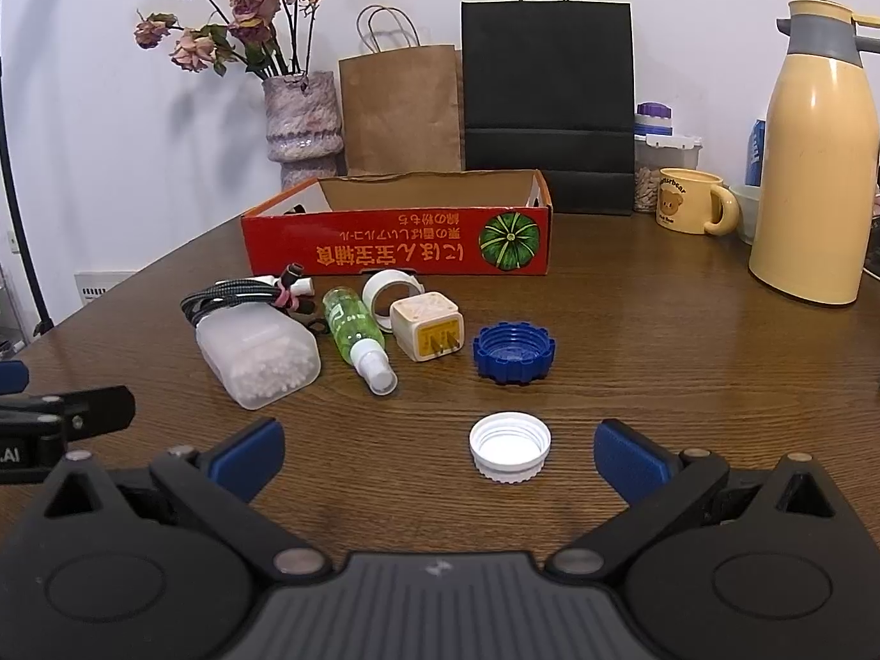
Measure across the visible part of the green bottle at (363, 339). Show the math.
Physical span ≈ 3.2 cm
Edges: (339, 351), (381, 331)
Span in the image = √((381 − 339)² + (351 − 331)²) = 47 px
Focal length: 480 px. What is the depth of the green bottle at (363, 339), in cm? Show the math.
Distance = focal length × physical span / span in the image = 480 × 3.2 / 47 = 32.7 cm
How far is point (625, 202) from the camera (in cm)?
66.6
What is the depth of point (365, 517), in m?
0.21
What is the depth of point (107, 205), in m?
1.00
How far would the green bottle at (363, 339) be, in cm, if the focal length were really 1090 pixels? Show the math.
Distance = focal length × physical span / span in the image = 1090 × 3.2 / 47 = 74.2 cm
